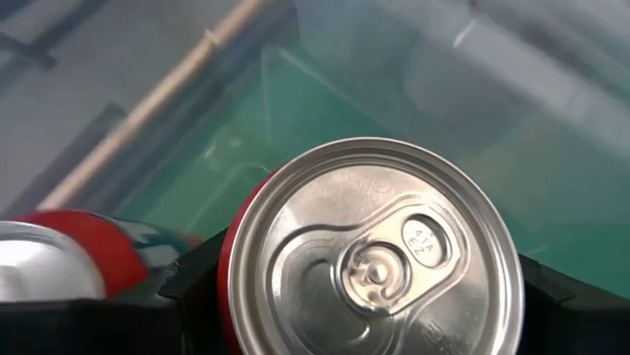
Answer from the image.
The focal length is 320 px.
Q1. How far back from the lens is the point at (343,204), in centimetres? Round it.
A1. Roughly 7 cm.

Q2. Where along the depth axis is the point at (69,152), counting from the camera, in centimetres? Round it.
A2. Roughly 23 cm.

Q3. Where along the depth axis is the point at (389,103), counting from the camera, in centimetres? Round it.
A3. Roughly 24 cm.

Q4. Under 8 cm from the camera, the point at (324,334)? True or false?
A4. True.

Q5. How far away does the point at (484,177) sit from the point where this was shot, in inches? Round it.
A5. Roughly 9 in.

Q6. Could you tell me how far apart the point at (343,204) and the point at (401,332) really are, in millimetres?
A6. Roughly 28 mm.

